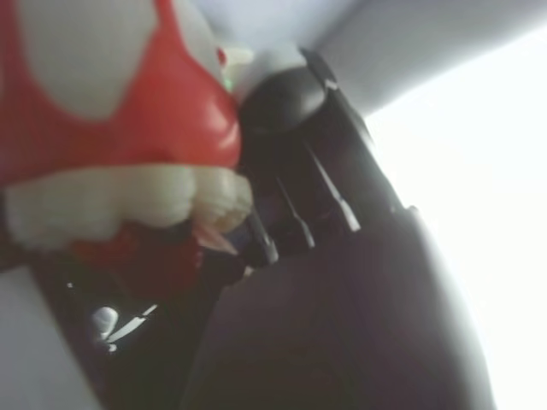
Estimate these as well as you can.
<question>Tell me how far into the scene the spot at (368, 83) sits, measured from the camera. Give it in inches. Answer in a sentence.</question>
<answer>The camera is separated from the spot at (368, 83) by 14.9 in.</answer>
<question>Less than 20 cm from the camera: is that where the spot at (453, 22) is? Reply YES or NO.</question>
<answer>NO.</answer>
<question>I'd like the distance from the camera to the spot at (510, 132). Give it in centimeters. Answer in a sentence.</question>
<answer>The spot at (510, 132) lies at roughly 28.8 cm from the camera.</answer>
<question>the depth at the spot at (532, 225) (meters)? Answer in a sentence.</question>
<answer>The depth of the spot at (532, 225) is 0.311 m.</answer>
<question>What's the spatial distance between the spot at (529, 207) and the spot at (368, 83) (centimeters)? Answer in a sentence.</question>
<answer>The spot at (368, 83) lies at a distance from the spot at (529, 207) of about 24.3 cm.</answer>
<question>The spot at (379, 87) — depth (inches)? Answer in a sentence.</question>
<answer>The range from the camera to the spot at (379, 87) is 14.6 in.</answer>
